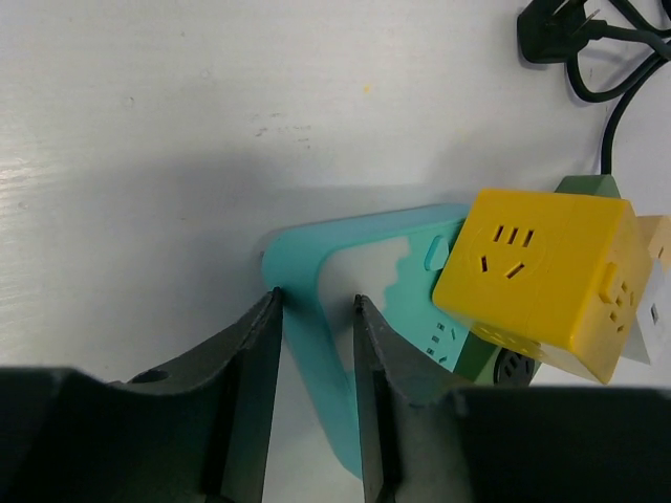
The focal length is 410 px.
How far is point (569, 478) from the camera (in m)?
0.029
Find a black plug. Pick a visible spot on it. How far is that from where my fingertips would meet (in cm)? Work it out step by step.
Where the fingertips would meet: at (317, 303), depth ≈ 14.9 cm
Black plug: at (556, 28), depth ≈ 24.0 cm
Forward = object depth − fingertip depth = 24.0 − 14.9 = 9.1 cm
Right of the fingertips ≈ 13.7 cm
Down from the fingertips ≈ -15.1 cm
Total distance = √(forward² + right² + down²) = √(9.1² + 13.7² + (-15.1)²) = 22.3 cm
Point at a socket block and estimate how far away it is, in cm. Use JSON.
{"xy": [655, 227], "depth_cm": 22.3}
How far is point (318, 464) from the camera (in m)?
0.205
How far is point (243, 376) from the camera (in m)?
0.082
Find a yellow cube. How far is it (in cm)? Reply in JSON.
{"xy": [546, 272], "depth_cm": 14.9}
